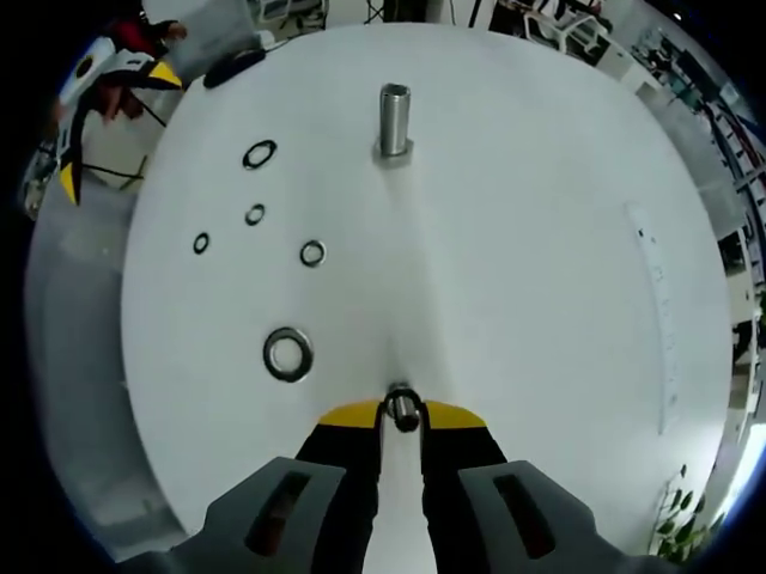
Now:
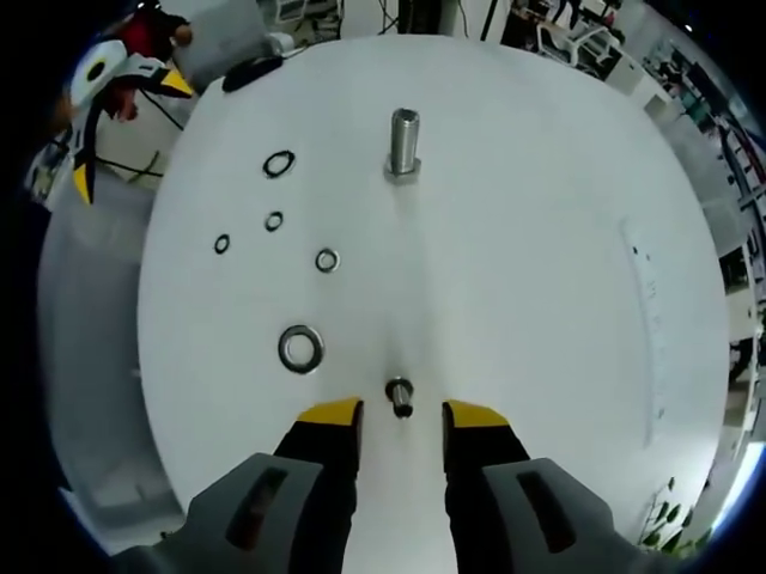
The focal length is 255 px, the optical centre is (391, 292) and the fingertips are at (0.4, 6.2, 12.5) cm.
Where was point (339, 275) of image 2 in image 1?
[326, 269]
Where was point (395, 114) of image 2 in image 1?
[384, 90]
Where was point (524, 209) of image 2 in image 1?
[525, 193]
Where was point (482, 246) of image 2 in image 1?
[483, 232]
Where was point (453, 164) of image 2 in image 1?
[447, 146]
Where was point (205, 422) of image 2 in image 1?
[194, 436]
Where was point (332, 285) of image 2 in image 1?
[318, 280]
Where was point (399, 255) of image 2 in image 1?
[392, 244]
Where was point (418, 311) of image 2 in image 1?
[416, 305]
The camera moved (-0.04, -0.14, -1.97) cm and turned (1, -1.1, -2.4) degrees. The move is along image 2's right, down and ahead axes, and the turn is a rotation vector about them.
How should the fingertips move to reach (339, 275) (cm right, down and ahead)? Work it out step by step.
Match in image 1: (326, 269)
Lens distortion: small
Without the rotation = (326, 269) rotated by (-1, 1.1, 2.4) degrees = (332, 271)
Parallax in x = 332 - 339 = -7 px, too small to triangulate
Depth: about 18.5 cm
Right of the camera = (x - centre x) * depth / focal length = (339 - 391) * 18.5 / 255 = -3.8 cm
Down from the camera = (y - centre y) * depth / focal length = (275 - 292) * 18.5 / 255 = -1.2 cm
Offset = (right, down, depth) - fingertips = (-3.8, -1.2, 18.5) - (0.4, 6.2, 12.5) = (-4.2, -7.4, 6.0) cm
Would closing now pinch that exact spot? no
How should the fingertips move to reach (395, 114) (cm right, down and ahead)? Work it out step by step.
Match in image 1: (384, 90)
Lens distortion: too large to triangulate
Depth: about 14.0 cm
Right of the camera: about 0.2 cm
Down from the camera: about -11.9 cm
Offset = (right, down, depth) - fingertips = (0.2, -11.9, 14.0) - (0.4, 6.2, 12.5) = (-0.2, -18.1, 1.5) cm
Would closing now pinch that exact spot? no
